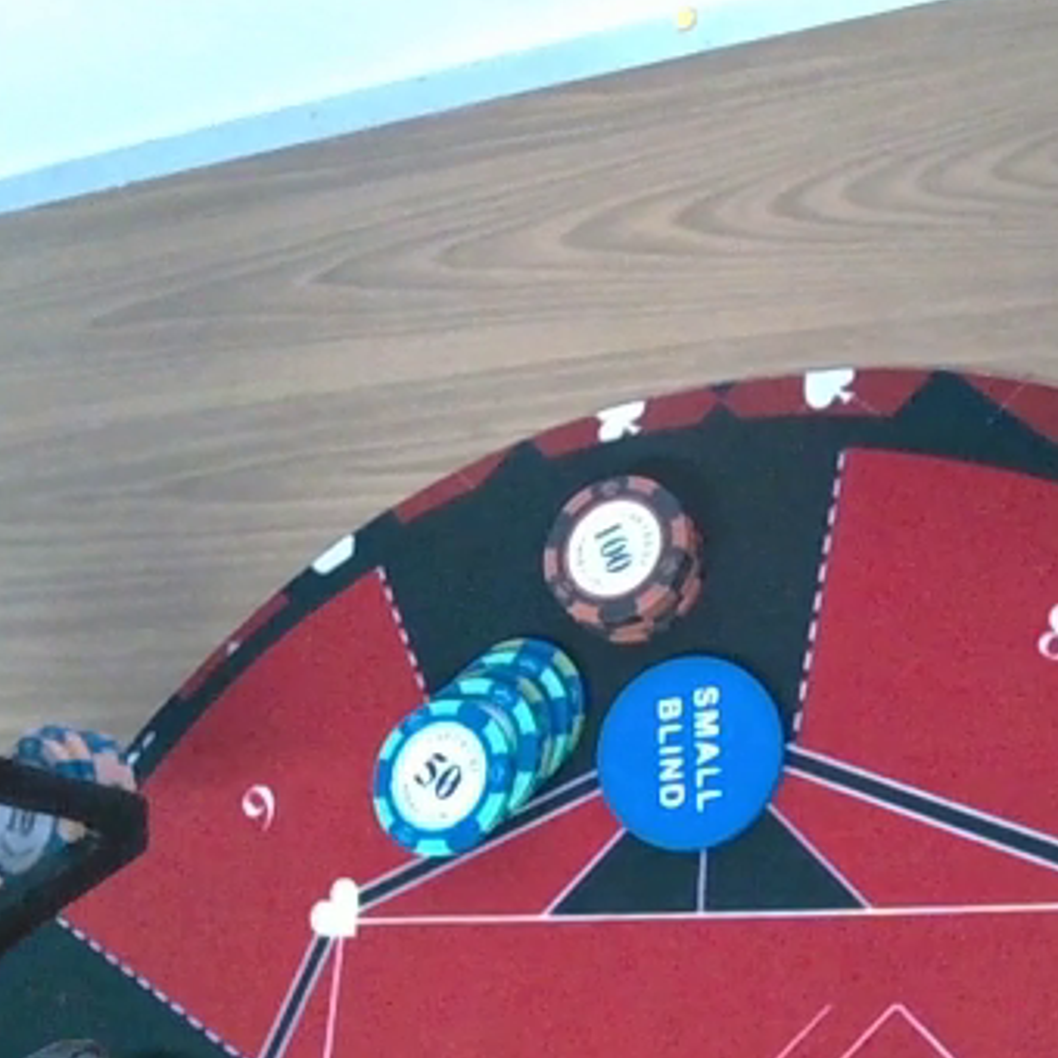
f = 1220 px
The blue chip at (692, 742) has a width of 5 cm.
